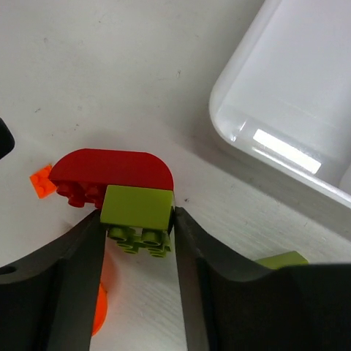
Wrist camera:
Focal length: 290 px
The distance of the yellow-green brick at pixel x=137, y=206 from the red rounded brick at pixel x=112, y=173 is about 2.1 cm.
A gripper closing on the yellow-green brick at pixel x=137, y=206 needs an opening of about 1.8 cm.
The red rounded brick at pixel x=112, y=173 sits 13.9 cm from the camera.
Measured along its longest side, the yellow-green brick at pixel x=137, y=206 is about 3.1 cm.
